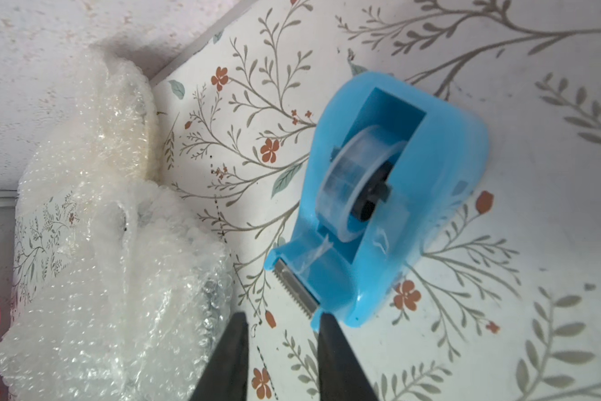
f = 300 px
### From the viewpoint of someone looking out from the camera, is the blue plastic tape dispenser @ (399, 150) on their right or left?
right

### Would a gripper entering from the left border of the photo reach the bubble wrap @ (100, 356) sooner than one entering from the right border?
yes

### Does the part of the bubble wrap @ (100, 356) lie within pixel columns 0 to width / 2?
yes

